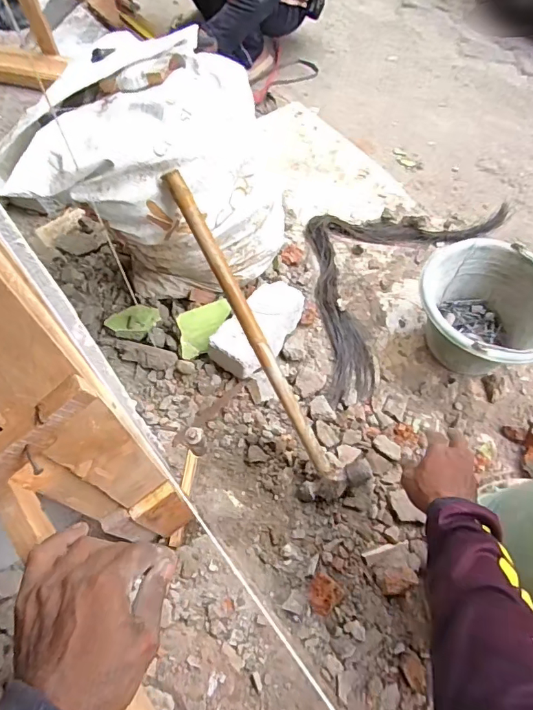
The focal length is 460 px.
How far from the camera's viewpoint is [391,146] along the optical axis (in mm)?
1523

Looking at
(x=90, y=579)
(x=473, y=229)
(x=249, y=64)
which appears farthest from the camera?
(x=249, y=64)

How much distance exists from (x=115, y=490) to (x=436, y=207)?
1239 mm

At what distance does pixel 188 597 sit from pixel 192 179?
24.51 inches

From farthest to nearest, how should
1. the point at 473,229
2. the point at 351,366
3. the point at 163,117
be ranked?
1. the point at 473,229
2. the point at 351,366
3. the point at 163,117

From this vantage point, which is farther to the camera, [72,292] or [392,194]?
[392,194]

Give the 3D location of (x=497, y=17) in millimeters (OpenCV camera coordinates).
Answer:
(1000, -1462, 2010)

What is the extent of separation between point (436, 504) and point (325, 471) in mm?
272

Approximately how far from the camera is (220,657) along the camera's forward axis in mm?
650

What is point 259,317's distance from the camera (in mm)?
880

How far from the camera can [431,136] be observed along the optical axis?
154.4cm

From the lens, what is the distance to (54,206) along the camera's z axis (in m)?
1.193

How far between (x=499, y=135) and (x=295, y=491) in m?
1.453

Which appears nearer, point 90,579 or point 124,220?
point 90,579

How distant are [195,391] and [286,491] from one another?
0.251m

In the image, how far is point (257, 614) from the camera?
0.683m

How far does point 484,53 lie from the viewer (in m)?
1.845

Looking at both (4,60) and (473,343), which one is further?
(4,60)

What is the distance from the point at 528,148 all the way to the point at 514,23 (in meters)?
0.840

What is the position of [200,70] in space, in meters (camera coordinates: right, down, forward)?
(-0.098, -0.424, 0.691)

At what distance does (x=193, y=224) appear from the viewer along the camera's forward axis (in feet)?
2.172

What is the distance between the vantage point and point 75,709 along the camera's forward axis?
0.281 metres

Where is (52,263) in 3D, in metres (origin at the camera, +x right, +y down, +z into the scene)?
(-0.476, -0.204, 1.032)
